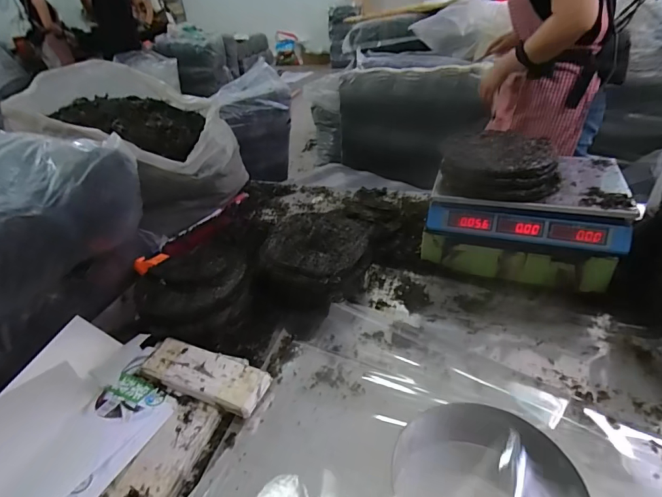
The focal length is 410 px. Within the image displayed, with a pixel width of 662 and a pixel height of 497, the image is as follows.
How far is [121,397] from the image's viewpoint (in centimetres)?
60.2

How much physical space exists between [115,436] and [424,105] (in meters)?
1.77

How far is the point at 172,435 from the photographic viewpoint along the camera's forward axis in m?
0.56

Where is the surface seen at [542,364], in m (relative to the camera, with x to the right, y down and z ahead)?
(0.335, 0.184, 0.643)

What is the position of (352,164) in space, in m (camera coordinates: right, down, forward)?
(0.112, -0.445, 2.148)

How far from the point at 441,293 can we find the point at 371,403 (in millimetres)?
292

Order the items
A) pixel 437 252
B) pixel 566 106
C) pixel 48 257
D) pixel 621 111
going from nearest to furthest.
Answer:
pixel 48 257
pixel 437 252
pixel 566 106
pixel 621 111

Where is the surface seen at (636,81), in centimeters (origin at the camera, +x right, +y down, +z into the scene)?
(131.5, -71.8, 174.5)

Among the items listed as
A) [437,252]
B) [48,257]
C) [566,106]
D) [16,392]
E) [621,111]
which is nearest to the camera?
[16,392]

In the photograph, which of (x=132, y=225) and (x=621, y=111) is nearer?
(x=132, y=225)

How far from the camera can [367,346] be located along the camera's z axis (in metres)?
0.69

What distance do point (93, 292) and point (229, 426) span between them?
48.6cm

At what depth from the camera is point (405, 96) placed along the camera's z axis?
6.132ft

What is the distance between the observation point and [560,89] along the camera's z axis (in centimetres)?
111.1

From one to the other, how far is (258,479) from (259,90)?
1.63 m

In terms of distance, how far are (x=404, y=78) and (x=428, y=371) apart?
152.2 centimetres

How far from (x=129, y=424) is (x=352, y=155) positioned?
1755 mm

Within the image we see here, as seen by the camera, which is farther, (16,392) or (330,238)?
(330,238)

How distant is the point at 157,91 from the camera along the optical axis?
122.2 cm

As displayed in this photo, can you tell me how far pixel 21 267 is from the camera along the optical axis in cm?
64.7

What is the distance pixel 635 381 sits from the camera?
0.61m

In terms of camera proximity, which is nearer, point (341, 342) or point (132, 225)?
point (341, 342)

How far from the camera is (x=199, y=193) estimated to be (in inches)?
39.87
